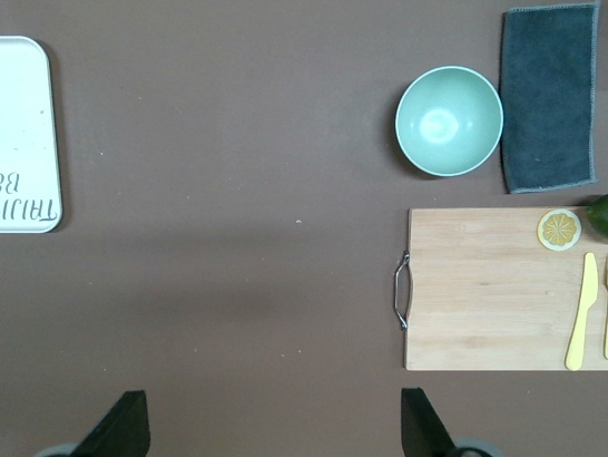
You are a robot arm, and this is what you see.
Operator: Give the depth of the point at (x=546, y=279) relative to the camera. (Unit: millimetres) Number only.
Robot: 601
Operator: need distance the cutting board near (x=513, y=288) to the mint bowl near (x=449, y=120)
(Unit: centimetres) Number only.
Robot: 25
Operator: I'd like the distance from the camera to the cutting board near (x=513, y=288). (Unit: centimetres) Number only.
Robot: 60
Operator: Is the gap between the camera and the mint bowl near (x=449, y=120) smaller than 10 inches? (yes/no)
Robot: no
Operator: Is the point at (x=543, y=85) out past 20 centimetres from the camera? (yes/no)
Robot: yes
